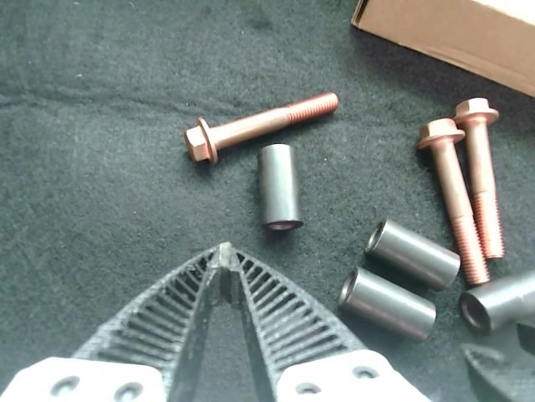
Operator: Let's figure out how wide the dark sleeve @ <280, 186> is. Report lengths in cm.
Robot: 1.6 cm
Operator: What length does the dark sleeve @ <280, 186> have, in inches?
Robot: 1.4 in
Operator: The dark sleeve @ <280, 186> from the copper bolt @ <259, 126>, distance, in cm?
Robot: 2.8 cm
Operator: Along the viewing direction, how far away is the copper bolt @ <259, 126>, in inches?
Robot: 6.4 in
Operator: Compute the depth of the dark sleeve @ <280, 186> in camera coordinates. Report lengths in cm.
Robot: 15.5 cm
